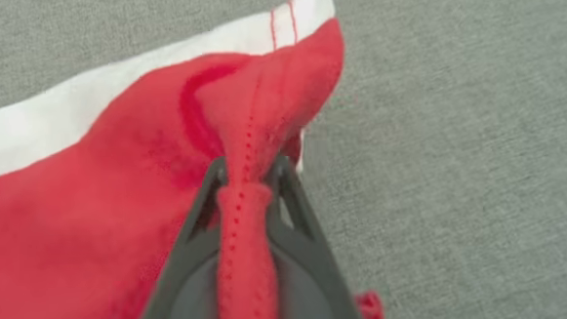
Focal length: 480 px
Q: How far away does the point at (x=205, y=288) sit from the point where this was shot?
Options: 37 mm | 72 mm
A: 72 mm
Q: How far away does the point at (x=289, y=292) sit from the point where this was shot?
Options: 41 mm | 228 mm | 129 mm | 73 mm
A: 73 mm
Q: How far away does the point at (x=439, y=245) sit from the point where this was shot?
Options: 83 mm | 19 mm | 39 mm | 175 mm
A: 175 mm
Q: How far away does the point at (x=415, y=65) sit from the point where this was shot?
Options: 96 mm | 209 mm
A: 209 mm
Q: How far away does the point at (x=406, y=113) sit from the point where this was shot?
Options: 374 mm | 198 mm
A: 198 mm
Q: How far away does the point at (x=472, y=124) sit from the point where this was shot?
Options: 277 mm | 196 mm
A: 196 mm
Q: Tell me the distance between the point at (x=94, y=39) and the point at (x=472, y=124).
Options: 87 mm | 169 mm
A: 169 mm
